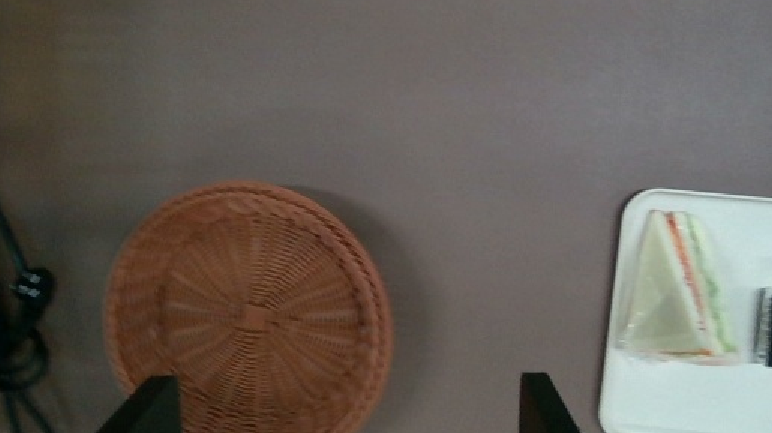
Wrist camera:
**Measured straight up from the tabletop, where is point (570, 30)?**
roughly 0.0 centimeters

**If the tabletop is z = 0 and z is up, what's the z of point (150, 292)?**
roughly 2.5 centimeters

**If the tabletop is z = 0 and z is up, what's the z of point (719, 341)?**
roughly 9.7 centimeters

